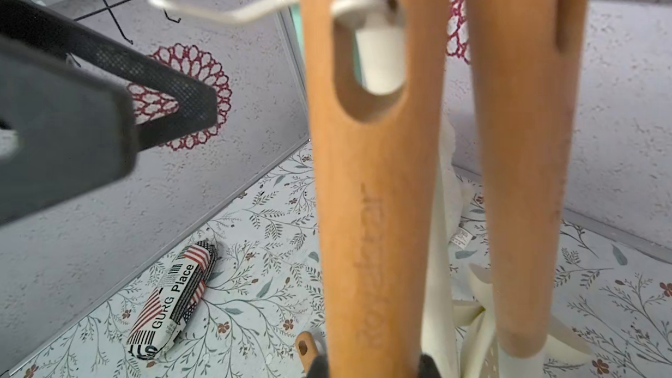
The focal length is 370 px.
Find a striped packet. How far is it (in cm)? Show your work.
Position in the image: (175, 298)
Opposite edges: (156, 288), (193, 312)
Size in pixels = sqrt((193 - 156)^2 + (312 - 288)^2) = 44 px
Physical size: about 5.9 cm
Distance from the camera = focal length * physical size / size in pixels = 370 * 5.9 / 44 = 49.6 cm
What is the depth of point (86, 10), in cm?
48.1
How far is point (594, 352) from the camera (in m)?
0.384
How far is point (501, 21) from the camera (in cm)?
6.7
